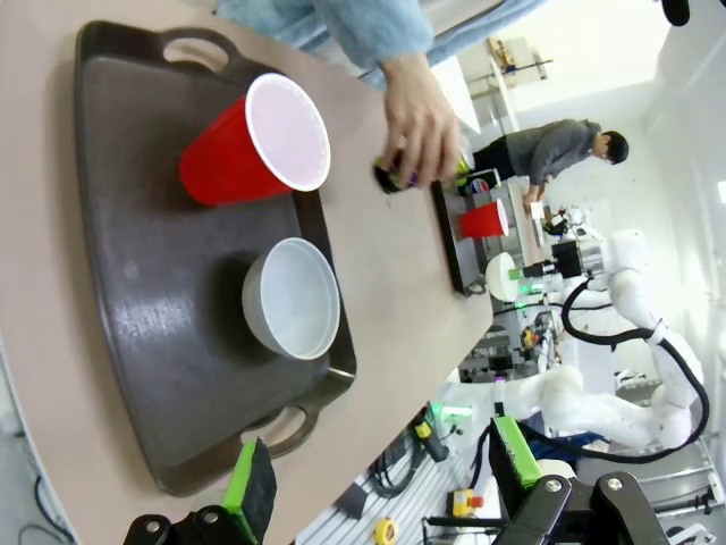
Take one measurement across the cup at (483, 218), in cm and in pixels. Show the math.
Physical span ≈ 7.8 cm
Edge pixels: (483, 206), (485, 236)
Span in pixels = √((485 - 483)² + (236 - 206)²) = 30 px
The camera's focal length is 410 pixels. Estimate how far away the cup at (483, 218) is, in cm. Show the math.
Distance = focal length · physical span / span in pixels = 410 · 7.8 / 30 = 106.6 cm
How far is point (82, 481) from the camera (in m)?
0.208
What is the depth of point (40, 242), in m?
0.216
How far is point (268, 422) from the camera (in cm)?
37.5
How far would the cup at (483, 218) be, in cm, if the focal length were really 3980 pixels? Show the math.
Distance = focal length · physical span / span in pixels = 3980 · 7.8 / 30 = 1034.8 cm
